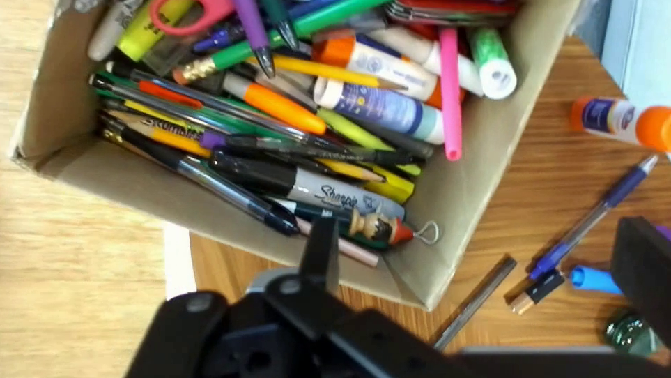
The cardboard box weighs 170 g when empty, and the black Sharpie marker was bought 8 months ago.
1. i need the depth for the spot at pixel 240,168
Answer in cm. Round it. Spell it out.
Thirty-one centimetres
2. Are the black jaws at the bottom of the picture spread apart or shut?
Spread apart, open
3. Say which is nearer to the lens: the thin dark pen at 477,301 or the brown cardboard box at 463,199.
The brown cardboard box
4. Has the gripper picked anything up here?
No, the gripper doesn't appear to be holding anything.
5. What's the distance from my viewpoint to the black-and-copper battery at 538,291 (cm)? Round it. Spell it out.
Forty-one centimetres
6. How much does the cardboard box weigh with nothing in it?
170 g
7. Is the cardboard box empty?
No, it is full of pens, markers and other stationery.
